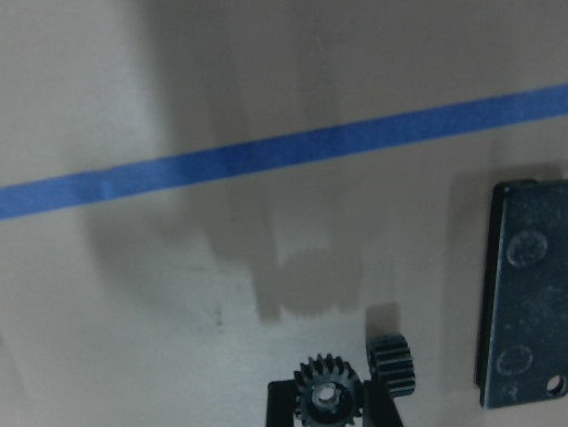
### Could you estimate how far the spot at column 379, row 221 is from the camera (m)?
0.171 m

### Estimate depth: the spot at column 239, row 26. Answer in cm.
14.6 cm

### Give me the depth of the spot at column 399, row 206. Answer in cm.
17.0 cm

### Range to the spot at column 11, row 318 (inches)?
6.6 in

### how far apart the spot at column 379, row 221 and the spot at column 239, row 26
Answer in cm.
7.5 cm

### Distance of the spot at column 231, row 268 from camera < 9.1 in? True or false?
true

